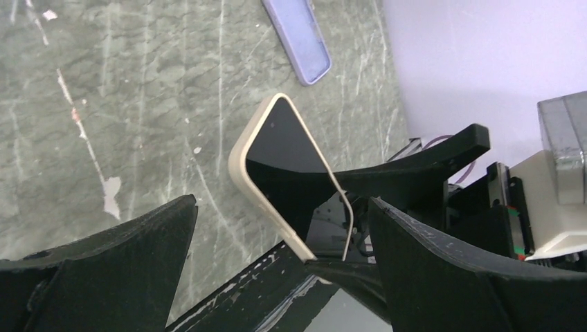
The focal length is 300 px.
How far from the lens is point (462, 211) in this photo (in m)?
0.213

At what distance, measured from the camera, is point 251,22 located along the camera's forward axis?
345 mm

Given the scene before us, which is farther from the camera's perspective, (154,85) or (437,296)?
(154,85)

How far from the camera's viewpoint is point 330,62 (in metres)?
0.439

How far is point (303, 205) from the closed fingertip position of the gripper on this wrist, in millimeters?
61

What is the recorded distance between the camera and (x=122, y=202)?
0.766ft

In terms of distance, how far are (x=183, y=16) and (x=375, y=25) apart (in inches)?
16.80

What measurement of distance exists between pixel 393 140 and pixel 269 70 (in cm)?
35.0

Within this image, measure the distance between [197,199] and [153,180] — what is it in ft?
0.148

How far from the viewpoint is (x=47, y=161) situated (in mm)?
201

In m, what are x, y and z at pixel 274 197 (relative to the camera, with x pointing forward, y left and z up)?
(0.181, 0.011, -0.018)

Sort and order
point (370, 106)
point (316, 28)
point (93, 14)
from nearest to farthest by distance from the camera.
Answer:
point (93, 14) → point (316, 28) → point (370, 106)

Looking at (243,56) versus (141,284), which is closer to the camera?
(141,284)

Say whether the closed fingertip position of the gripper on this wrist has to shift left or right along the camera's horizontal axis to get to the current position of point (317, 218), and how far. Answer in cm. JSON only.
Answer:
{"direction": "right", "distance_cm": 2.4}

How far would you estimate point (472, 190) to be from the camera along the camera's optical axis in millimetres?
210

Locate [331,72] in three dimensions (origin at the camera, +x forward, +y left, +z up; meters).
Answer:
(0.459, -0.059, 0.147)

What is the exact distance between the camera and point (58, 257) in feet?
0.238

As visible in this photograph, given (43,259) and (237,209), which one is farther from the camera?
(237,209)

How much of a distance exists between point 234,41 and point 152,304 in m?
0.288

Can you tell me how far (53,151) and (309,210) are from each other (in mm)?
182

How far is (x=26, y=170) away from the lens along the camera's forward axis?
7.58 inches

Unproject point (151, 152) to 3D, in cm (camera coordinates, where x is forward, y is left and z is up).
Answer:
(25.2, 11.9, 1.3)

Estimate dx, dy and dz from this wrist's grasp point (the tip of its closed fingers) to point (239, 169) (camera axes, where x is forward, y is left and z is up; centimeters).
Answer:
(1.2, 2.2, 1.7)

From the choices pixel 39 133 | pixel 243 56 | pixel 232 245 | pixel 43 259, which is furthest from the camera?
pixel 243 56

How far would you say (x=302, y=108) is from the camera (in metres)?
0.403

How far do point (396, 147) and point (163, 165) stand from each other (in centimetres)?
48.9

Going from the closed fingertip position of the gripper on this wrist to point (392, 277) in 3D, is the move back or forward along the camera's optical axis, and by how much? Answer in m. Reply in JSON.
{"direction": "back", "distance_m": 0.037}
